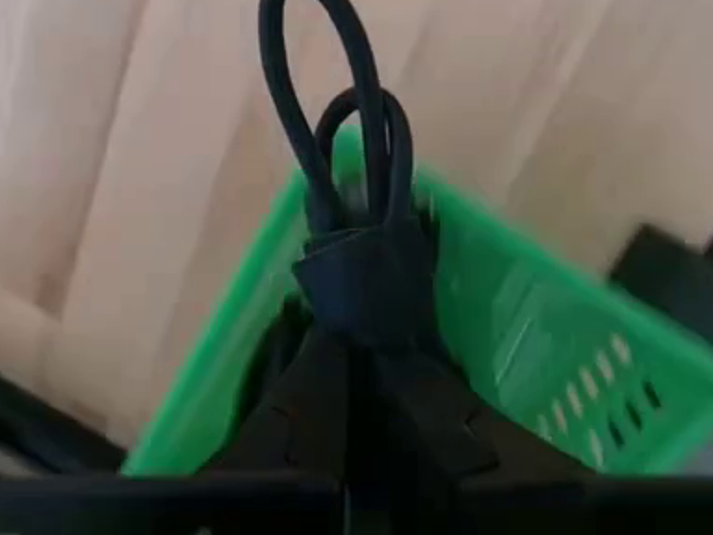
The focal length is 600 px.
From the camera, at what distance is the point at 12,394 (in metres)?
0.260

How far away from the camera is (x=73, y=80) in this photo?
0.714 ft

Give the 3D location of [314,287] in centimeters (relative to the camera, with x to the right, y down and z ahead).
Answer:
(-0.7, 0.3, 9.7)

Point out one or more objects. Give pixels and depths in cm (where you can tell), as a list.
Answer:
- small green perforated plastic basket (541, 353): 19.8 cm
- black looped cable (327, 93)

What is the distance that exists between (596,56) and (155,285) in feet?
0.578

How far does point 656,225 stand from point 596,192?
2.1cm

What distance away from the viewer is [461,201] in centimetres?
15.5

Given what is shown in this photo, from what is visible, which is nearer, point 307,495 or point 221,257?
point 307,495

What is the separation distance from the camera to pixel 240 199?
21.9cm

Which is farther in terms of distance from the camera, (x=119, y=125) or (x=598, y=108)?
(x=119, y=125)

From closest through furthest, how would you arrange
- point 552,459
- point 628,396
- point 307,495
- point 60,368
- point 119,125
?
point 307,495
point 552,459
point 628,396
point 119,125
point 60,368

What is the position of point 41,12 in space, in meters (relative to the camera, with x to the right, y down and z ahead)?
(-0.118, -0.096, 0.212)

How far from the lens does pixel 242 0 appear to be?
19.8 cm

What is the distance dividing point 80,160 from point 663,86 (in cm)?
20.4

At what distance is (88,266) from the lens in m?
0.240

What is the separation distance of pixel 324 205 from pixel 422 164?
110 millimetres

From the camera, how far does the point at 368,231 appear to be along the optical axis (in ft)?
0.307

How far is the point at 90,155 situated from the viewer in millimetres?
225
